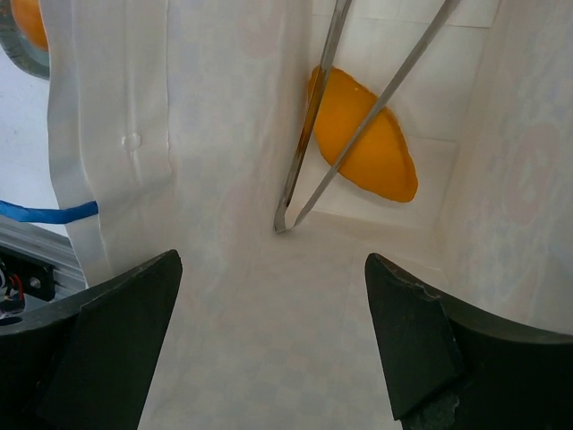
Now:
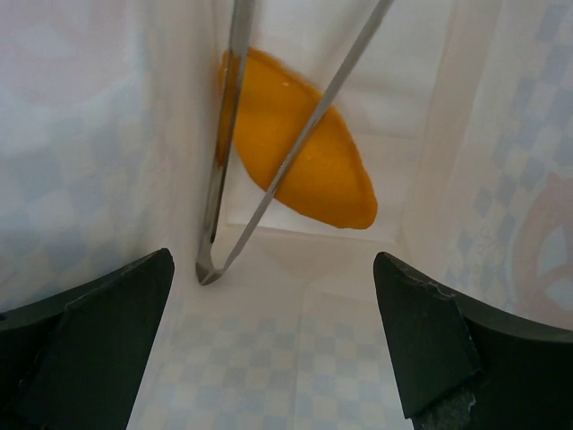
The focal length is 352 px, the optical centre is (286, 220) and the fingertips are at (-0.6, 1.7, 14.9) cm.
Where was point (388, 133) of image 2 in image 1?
[430, 136]
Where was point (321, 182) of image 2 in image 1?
[374, 162]
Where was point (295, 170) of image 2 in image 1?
[357, 151]
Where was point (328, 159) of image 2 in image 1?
[382, 142]
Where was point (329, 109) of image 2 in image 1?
[386, 110]
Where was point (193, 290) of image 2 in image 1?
[268, 238]
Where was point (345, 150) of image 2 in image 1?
[395, 136]
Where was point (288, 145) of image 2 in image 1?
[352, 133]
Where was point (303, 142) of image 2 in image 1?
[364, 131]
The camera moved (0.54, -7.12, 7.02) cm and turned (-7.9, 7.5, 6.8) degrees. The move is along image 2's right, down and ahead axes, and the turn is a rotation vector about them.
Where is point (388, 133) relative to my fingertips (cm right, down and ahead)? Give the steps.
Match in image 1: (430, 136)
Lens distortion: small
Without the rotation = (430, 136) rotated by (7.9, -7.5, -6.8) degrees = (370, 73)
Shift in y = 73 − 133 = -60 px
Pixels from centre = 73 − 220 = -147 px
Depth = (focal length × move down − pixels from centre × move ahead) / shift = (352 × (-7.12) − (-147) × 7.02) / (-60) = (-2506.24 − (-1031.94)) / (-60) = -1474.3 / (-60) = 24.6 cm
Right of the camera = (x − centre x) × depth / focal length = (388 − 286) × 24.6 / 352 = 7.1 cm
Down from the camera = (y − centre y) × depth / focal length = (133 − 220) × 24.6 / 352 = -6.1 cm
Offset = (right, down, depth) − fingertips = (7.1, -6.1, 24.6) − (-0.6, 1.7, 14.9) = (7.7, -7.8, 9.7) cm
Between the fingers? no
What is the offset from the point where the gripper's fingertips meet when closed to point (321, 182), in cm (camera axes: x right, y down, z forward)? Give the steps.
Match in image 1: (374, 162)
Lens distortion: small
Without the rotation = (374, 162) rotated by (7.9, -7.5, -6.8) degrees = (318, 105)
Shift in y = 105 − 182 = -77 px
Pixels from centre = 105 − 220 = -115 px
Depth = (focal length × move down − pixels from centre × move ahead) / shift = (352 × (-7.12) − (-115) × 7.02) / (-77) = (-2506.24 − (-807.3)) / (-77) = -1698.94 / (-77) = 22.1 cm
Right of the camera = (x − centre x) × depth / focal length = (321 − 286) × 22.1 / 352 = 2.2 cm
Down from the camera = (y − centre y) × depth / focal length = (182 − 220) × 22.1 / 352 = -2.4 cm
Offset = (right, down, depth) − fingertips = (2.2, -2.4, 22.1) − (-0.6, 1.7, 14.9) = (2.8, -4.1, 7.2) cm
Between the fingers? no
